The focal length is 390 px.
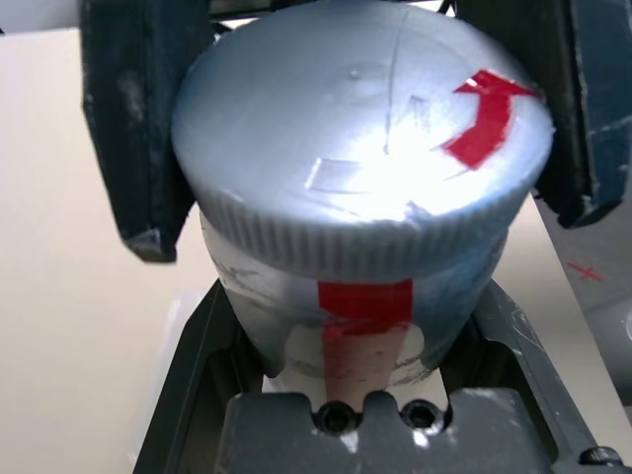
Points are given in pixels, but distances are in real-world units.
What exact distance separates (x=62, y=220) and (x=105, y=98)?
34.7 cm

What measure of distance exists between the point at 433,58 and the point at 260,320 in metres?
0.06

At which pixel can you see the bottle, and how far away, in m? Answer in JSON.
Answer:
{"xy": [370, 336], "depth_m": 0.068}

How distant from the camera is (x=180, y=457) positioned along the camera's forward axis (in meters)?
0.06

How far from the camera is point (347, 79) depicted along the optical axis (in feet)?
0.21

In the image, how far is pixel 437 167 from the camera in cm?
5.4

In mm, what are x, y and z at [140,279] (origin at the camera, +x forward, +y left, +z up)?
(303, 138, -32)

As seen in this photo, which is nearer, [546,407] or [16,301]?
[546,407]

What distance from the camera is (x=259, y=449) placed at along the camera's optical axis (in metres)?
0.06

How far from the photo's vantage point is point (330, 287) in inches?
2.32

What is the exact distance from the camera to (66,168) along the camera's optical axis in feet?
1.30

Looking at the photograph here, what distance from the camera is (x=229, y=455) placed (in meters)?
0.06

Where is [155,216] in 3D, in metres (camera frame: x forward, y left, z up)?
(0.064, 0.027, 0.004)

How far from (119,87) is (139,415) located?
229mm

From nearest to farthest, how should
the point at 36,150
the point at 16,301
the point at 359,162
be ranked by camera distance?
1. the point at 359,162
2. the point at 16,301
3. the point at 36,150

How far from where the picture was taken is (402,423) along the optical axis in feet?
0.20

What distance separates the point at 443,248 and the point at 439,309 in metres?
0.02
